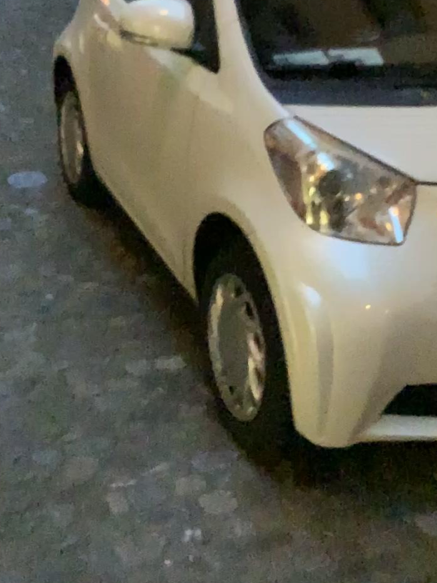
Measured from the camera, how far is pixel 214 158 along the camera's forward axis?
2818 millimetres

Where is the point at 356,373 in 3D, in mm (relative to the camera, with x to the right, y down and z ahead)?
(331, 197, 2465)

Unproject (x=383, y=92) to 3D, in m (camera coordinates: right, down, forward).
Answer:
(0.47, -0.56, 2.79)

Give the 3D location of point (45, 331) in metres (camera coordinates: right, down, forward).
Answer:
(-0.59, 0.14, 3.43)

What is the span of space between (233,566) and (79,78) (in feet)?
7.65

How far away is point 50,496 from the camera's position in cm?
266

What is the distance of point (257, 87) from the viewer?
271cm

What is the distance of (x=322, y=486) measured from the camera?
2.76m

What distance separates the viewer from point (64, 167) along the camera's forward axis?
448cm

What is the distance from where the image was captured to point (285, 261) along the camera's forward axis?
2.48m

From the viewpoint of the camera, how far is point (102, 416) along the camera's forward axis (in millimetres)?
3003

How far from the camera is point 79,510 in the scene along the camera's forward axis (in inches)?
103

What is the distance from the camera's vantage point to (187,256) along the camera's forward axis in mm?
3214
